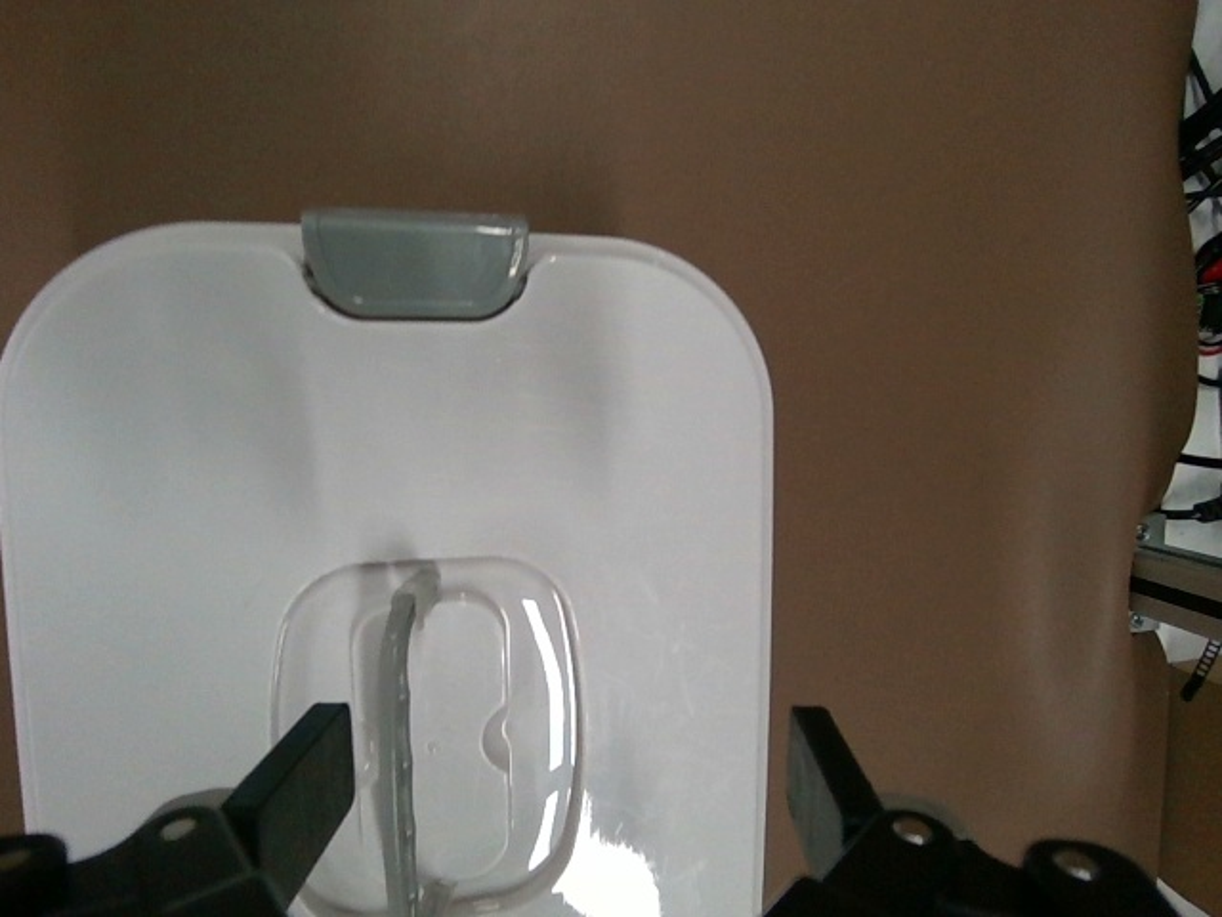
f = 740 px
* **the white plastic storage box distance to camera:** 215 mm
